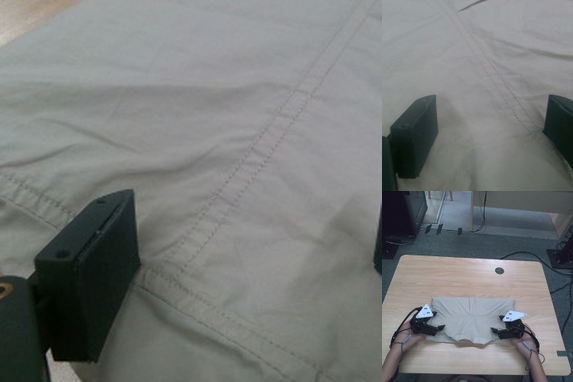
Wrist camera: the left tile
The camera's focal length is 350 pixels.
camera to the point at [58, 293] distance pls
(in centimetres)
6.5
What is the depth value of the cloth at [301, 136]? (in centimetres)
12.6
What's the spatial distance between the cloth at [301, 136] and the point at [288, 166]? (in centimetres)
1.5
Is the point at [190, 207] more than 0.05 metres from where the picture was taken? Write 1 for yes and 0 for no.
1
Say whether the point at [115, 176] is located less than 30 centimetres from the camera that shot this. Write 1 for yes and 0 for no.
1
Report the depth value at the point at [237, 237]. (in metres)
0.108
